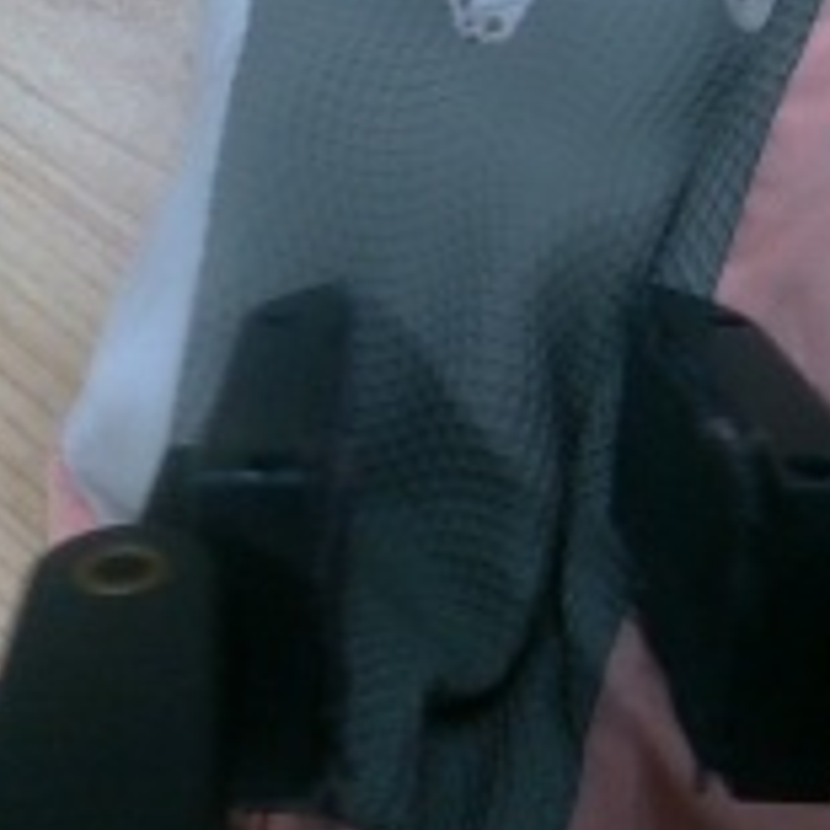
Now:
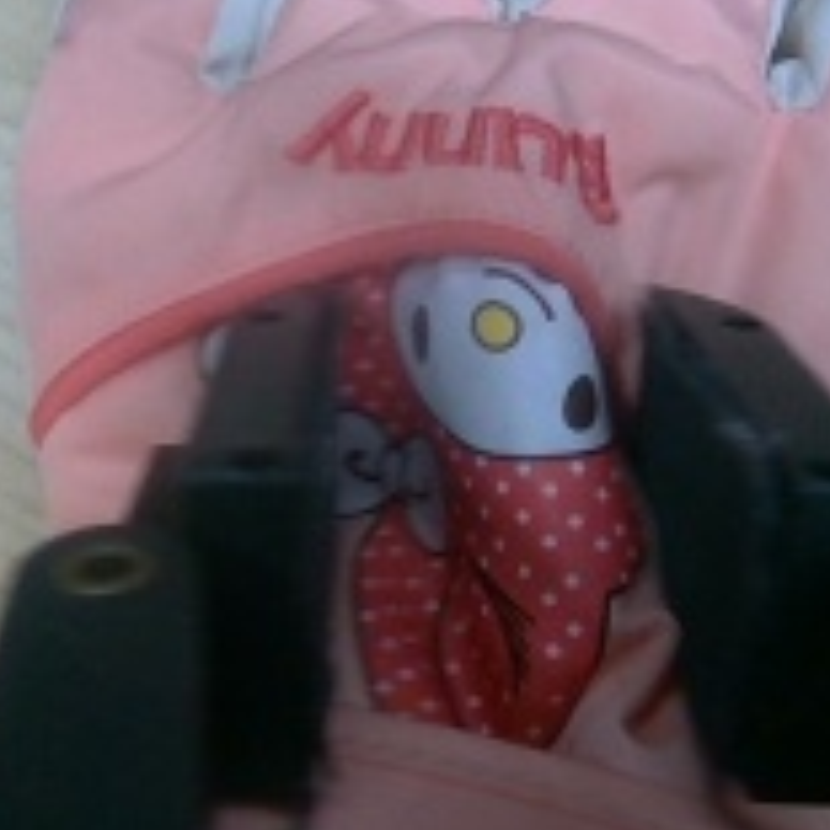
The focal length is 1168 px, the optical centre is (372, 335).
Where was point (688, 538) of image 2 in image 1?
on the gripper
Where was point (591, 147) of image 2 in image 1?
out of view
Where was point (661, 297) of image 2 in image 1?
moved
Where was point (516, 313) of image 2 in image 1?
out of view
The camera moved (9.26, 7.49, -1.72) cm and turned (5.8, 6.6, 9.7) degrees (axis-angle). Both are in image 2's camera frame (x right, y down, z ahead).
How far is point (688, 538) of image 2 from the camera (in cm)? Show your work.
Same point in image 1: it moves with the camera, so can't triangulate
Estimated depth ≈ 8.5 cm
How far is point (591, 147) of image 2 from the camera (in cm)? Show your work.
Same point in image 1: out of view, so can't triangulate
Estimated depth ≈ 9.9 cm
